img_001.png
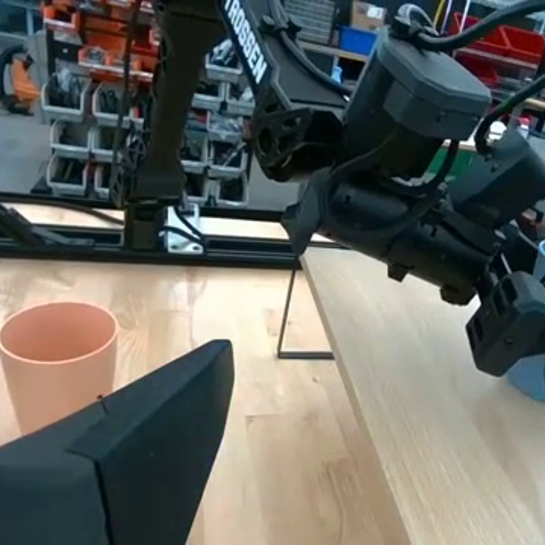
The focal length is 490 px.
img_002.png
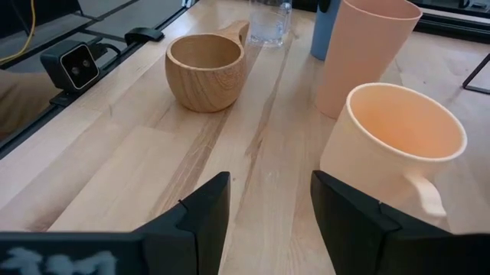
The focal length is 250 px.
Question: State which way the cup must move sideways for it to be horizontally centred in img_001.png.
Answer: right

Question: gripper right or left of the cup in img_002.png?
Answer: left

